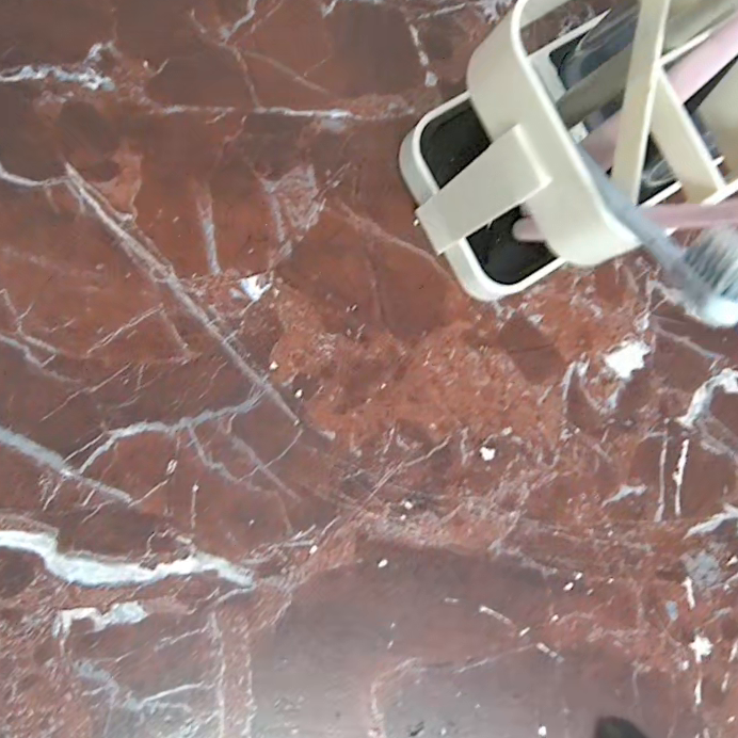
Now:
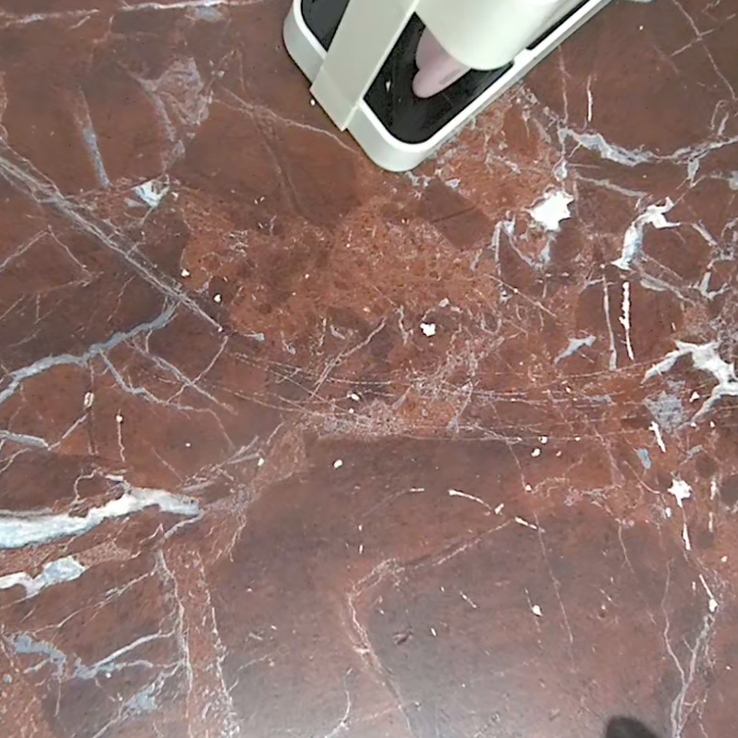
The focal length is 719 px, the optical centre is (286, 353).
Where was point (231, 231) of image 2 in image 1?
[321, 334]
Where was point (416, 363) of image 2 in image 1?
[470, 483]
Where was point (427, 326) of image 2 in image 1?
[486, 451]
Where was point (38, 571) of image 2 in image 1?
[107, 609]
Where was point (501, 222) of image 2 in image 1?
[575, 363]
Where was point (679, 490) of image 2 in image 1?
[700, 646]
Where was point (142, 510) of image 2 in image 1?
[202, 573]
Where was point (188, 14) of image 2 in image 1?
[314, 122]
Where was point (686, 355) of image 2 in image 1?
[732, 520]
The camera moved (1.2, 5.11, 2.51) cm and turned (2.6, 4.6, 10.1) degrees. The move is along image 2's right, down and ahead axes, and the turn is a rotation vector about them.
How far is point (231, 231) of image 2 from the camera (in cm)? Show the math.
Same point in image 1: (321, 334)
Lens distortion: small, but non-square pixels can throw off triangulation
Depth by eye ≈ 28.7 cm
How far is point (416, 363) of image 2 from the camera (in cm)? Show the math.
Same point in image 1: (470, 483)
Lens distortion: small, but non-square pixels can throw off triangulation
Depth by eye ≈ 29.4 cm
